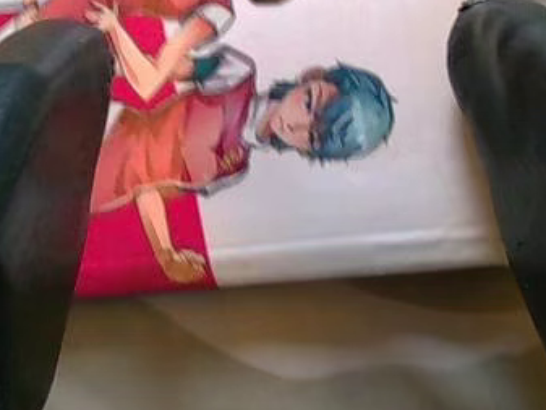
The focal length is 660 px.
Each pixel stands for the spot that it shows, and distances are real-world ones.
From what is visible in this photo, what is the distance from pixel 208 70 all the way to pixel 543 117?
68 mm

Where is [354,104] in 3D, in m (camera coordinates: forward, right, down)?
(0.111, 0.014, -0.017)

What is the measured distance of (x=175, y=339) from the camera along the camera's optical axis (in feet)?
0.396

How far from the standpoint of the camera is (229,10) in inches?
4.84

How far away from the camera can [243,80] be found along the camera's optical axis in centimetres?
11.9

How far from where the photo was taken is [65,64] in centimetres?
7.3

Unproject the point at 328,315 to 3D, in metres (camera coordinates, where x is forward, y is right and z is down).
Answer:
(0.112, 0.009, 0.018)

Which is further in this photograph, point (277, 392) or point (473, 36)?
point (277, 392)

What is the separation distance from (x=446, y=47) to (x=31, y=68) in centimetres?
7.0

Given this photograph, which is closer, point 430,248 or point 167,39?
point 430,248

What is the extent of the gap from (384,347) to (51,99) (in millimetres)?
67

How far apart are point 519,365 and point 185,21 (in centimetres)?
8.5

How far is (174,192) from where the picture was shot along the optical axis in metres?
0.118

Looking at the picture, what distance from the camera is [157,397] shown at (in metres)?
0.120

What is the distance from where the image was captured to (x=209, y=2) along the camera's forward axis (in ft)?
0.409

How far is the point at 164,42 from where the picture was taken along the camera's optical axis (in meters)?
0.125

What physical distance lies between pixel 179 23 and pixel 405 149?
2.06 inches

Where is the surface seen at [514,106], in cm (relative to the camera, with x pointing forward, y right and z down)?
(7.8, 2.9, -1.2)

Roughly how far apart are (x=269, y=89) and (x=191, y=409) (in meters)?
0.058

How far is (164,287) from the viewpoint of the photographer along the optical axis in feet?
0.383
